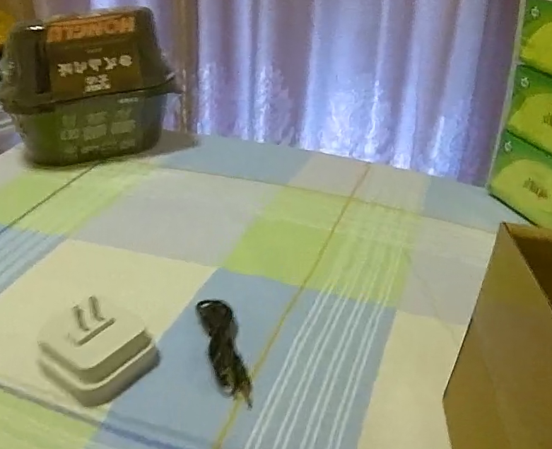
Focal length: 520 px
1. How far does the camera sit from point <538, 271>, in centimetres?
I'd say 25.9 cm.
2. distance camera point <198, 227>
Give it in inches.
Maybe 19.0 in.
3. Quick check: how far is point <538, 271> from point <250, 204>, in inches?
Somewhere around 12.4 in.
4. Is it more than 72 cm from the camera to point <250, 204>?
No.
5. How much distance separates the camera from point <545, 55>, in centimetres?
Maybe 49.6 cm.
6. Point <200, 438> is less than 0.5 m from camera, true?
Yes.
